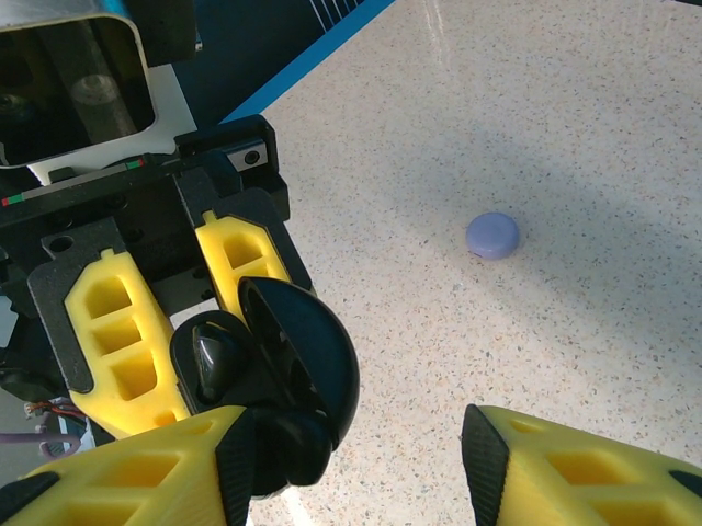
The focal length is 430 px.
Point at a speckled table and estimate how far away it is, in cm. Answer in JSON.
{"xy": [570, 132], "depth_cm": 45.3}
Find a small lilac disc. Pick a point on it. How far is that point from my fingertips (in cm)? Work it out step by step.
Where the fingertips would meet: at (358, 426), depth ≈ 9.3 cm
Small lilac disc: at (493, 235), depth ≈ 40.7 cm
Forward = object depth - fingertip depth = 40.7 - 9.3 = 31.4 cm
Right of the fingertips ≈ 13.2 cm
Down from the fingertips ≈ -6.5 cm
Distance = sqrt(forward^2 + right^2 + down^2) = sqrt(31.4^2 + 13.2^2 + (-6.5)^2) = 34.7 cm
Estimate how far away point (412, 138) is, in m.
0.535
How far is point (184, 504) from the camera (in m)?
0.058
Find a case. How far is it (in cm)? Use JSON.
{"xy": [313, 351], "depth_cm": 9.8}
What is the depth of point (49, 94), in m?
0.094
